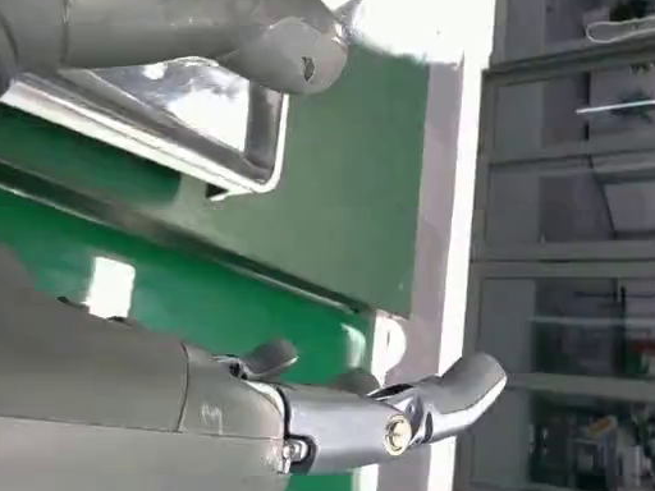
1. How far does the spot at x=293, y=326 lie from the point of view of this shot? Roughly is fine.
The camera is 61 cm from the spot at x=293, y=326.
2. Work out how far the spot at x=154, y=243 is from the camera's viewpoint. Roughly is fine.
46 cm or so.
3. Which of the spot at x=564, y=65 and the spot at x=159, y=203 is at the front, depth-wise?
The spot at x=159, y=203 sits closer.
4. Depth check: which is nearer the camera, the spot at x=257, y=336 or the spot at x=356, y=359?
The closer one is the spot at x=257, y=336.
5. Distance of the spot at x=140, y=243 from the lens? Roughly is fine.
The spot at x=140, y=243 sits about 45 cm away.
6. Judging from the image, how far is the spot at x=257, y=336 from the spot at x=140, y=243? Roughly is fine.
That's roughly 17 cm.
7. Tell me the distance between the spot at x=293, y=326 and the spot at x=356, y=359. Roughly is fine.
They're about 14 cm apart.
8. What is the Euclidean distance between the spot at x=564, y=65 and the spot at x=159, y=203? Roughly is fine.
Straight line: 275 cm.
